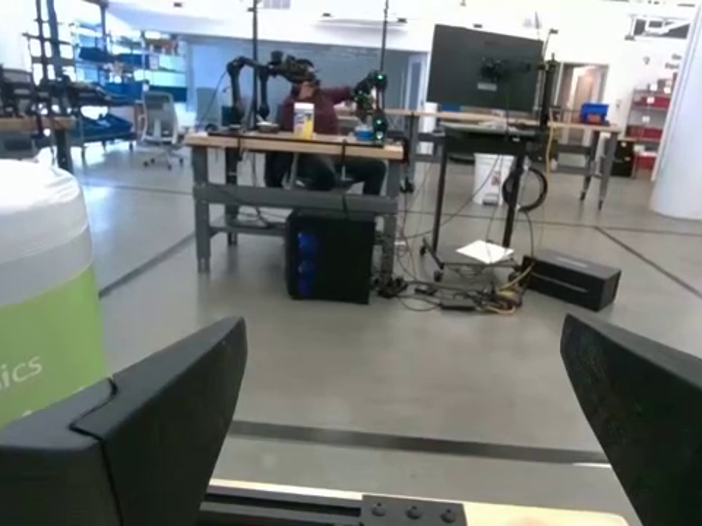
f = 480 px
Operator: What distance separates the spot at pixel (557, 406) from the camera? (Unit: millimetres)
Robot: approximately 1486 mm
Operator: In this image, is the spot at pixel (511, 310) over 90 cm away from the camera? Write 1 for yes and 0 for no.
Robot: 1
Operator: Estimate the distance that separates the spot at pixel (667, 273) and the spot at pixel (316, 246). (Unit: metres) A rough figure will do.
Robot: approximately 1.87 m
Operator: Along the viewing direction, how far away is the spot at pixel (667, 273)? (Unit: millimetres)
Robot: approximately 2440 mm
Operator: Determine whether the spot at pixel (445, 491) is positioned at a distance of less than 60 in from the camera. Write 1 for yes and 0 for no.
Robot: 1
